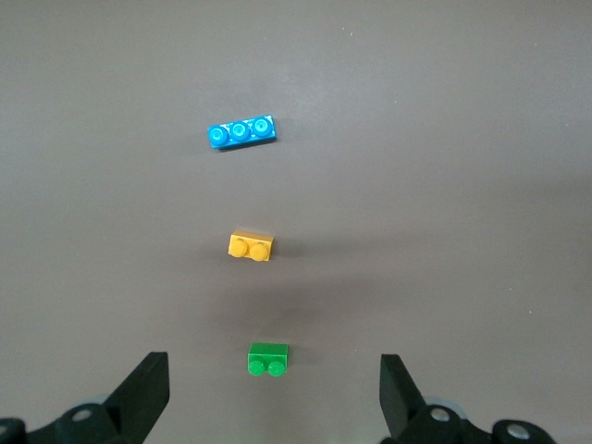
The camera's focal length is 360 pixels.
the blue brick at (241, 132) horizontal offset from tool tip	7 cm left
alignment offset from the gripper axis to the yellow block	6 cm left; 0 cm up
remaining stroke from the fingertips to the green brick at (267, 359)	40 cm
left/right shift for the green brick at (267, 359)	4 cm left
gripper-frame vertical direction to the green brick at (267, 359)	Down
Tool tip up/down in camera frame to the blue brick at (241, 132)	Up
